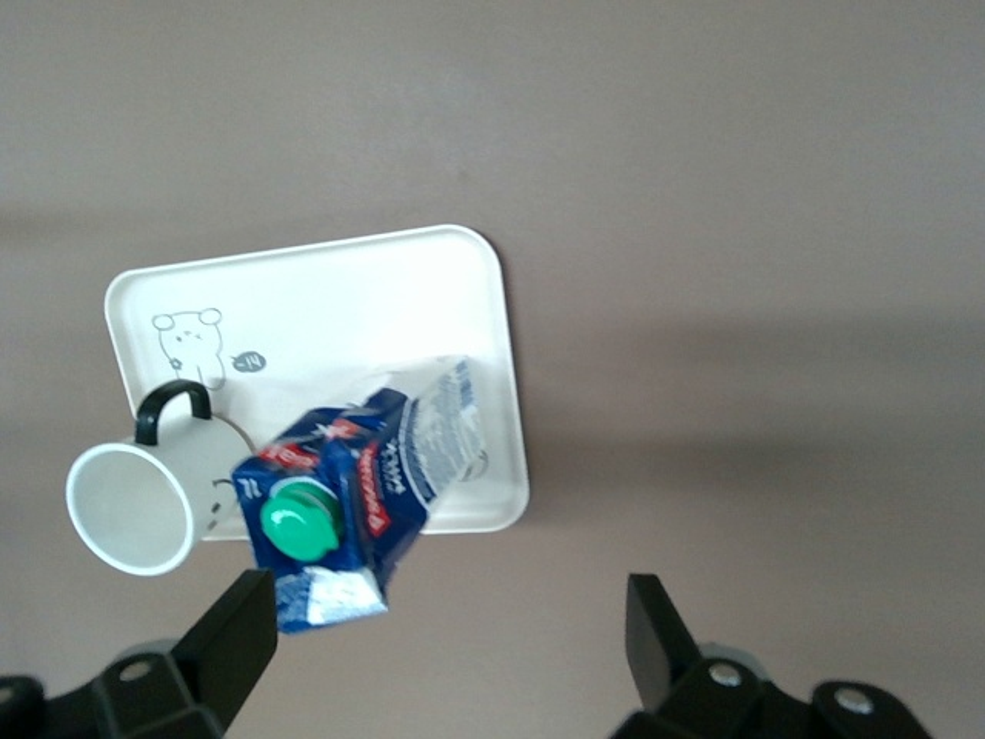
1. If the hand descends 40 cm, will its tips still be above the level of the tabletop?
Nope
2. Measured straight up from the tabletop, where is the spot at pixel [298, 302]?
Roughly 0.0 cm
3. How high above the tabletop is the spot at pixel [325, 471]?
Roughly 18.1 cm
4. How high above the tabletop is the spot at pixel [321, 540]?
Roughly 19.7 cm
